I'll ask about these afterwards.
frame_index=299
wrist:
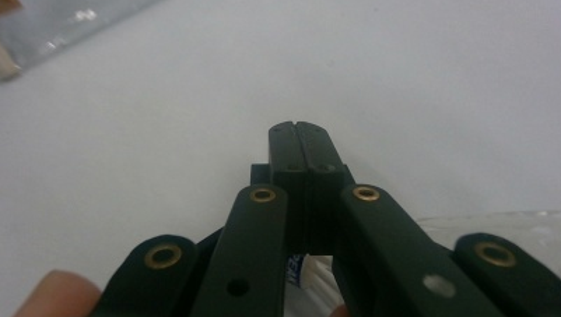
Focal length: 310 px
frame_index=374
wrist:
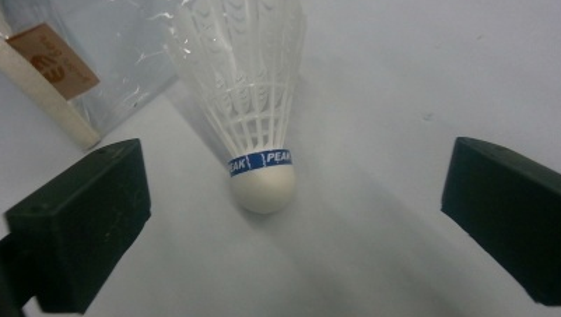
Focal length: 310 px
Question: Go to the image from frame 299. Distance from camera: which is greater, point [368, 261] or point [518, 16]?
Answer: Comparing point [368, 261] with point [518, 16], the object at greater depth is point [518, 16].

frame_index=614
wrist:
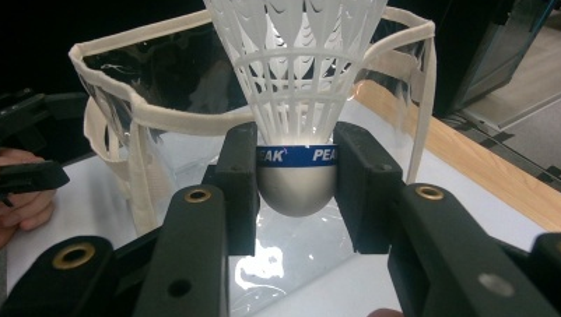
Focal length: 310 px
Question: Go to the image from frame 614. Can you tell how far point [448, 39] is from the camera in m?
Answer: The camera's distance to point [448, 39] comes out to 1.263 m.

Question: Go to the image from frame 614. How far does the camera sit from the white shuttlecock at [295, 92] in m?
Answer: The camera sees the white shuttlecock at [295, 92] at a depth of 0.092 m.

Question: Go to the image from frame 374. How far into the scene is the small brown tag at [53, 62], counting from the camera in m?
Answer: The distance from the camera to the small brown tag at [53, 62] is 0.126 m.

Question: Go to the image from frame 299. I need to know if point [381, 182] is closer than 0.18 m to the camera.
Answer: yes

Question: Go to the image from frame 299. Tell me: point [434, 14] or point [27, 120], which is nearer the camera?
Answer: Comparing point [434, 14] with point [27, 120], the nearer to the camera is point [27, 120].

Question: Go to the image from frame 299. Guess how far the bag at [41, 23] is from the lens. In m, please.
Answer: Judging by eye, the bag at [41, 23] is 0.175 m from the camera.

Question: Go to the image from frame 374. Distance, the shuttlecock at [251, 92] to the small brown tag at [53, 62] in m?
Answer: A straight line from the shuttlecock at [251, 92] to the small brown tag at [53, 62] would be 0.087 m long.

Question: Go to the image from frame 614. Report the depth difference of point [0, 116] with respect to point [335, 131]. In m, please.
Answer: The extra depth of point [0, 116] over point [335, 131] is 0.161 m.

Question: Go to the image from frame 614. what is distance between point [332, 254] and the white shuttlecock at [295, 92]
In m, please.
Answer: Point [332, 254] and the white shuttlecock at [295, 92] are 0.249 m apart.

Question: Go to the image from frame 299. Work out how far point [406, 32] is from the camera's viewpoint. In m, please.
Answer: In camera coordinates, point [406, 32] has a depth of 0.175 m.

